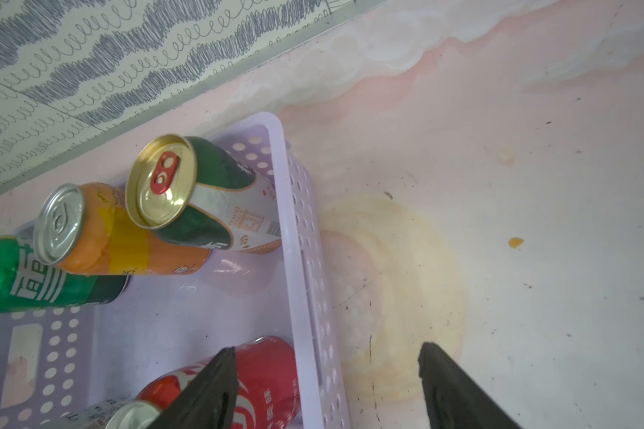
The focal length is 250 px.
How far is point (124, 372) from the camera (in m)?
0.28
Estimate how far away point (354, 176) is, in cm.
23.0
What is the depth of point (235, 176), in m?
0.16
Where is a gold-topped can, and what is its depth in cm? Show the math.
Location: (198, 198)
Edges: (199, 246), (212, 144)
Size in pixels = sqrt((212 - 199)^2 + (246 - 144)^2) = 103 px
Actual size: about 6.0 cm
Distance from the camera = focal length * actual size / size in pixels = 250 * 6.0 / 103 = 14.6 cm
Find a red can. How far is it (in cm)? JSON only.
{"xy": [267, 408], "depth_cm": 15.5}
